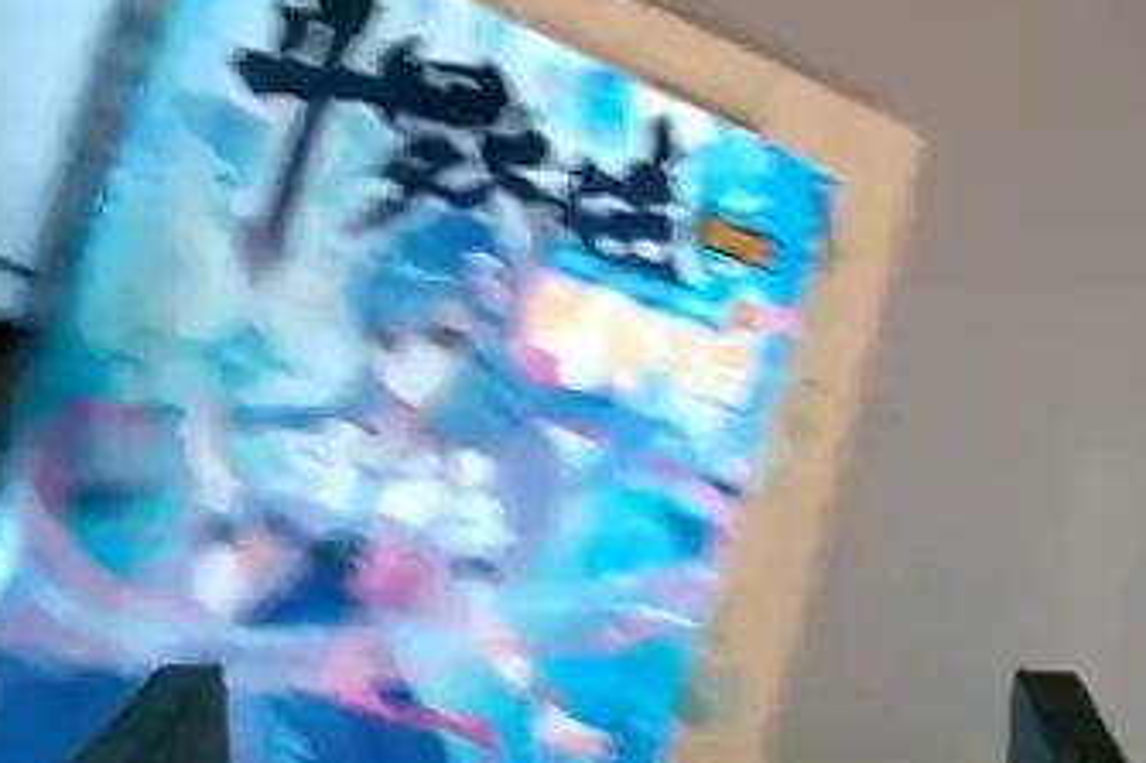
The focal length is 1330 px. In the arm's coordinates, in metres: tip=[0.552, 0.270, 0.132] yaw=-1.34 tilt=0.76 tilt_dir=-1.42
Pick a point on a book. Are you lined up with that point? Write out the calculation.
Book: at (364, 532)
Going straight down, the gripper lands at: (278, 487)
Error right in the picture ≈ 0.016 m
Error up in the picture ≈ -0.012 m
Picture right, in the arm's axes = (cos(yaw), sin(yaw)) = (cos(-1.34), sin(-1.34)) = (0.229, -0.973)
Picture up, in the arm's axes = (-sin(yaw), cos(yaw)) = (0.973, 0.229)
Move = error right * picture right + error up * picture up = 0.016 * (0.229, -0.973) + (-0.012) * (0.973, 0.229) = (-0.008, -0.018) m
Goal = tip + move = (0.552, 0.270) + (-0.008, -0.018) = (0.544, 0.252) m
Distance to move = sqrt((-0.008)^2 + (-0.018)^2) = 0.01970 m
Lined up (within 0.02 m)? 0.01970 < 0.02, so yes
